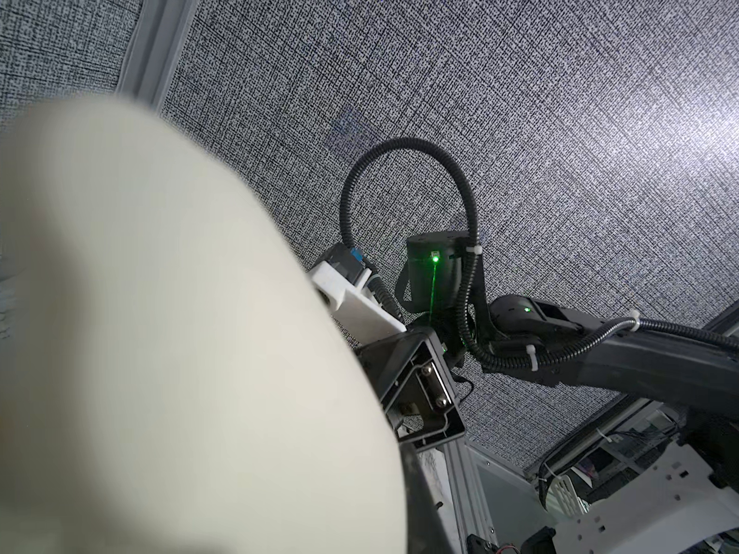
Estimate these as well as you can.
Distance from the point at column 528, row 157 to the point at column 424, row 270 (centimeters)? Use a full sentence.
Taking depth into account, the point at column 424, row 270 and the point at column 528, row 157 are 31 centimeters apart.
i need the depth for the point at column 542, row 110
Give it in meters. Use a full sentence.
The estimated depth of the point at column 542, row 110 from the camera is 0.44 meters.
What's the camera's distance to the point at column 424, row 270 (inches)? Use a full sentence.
The point at column 424, row 270 has a depth from the camera of 11 inches.
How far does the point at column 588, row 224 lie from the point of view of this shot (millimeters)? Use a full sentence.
In this image, the depth of the point at column 588, row 224 is roughly 497 millimeters.
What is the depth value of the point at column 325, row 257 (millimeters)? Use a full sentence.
The distance from the camera to the point at column 325, row 257 is 234 millimeters.
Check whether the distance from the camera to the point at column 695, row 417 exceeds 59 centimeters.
no
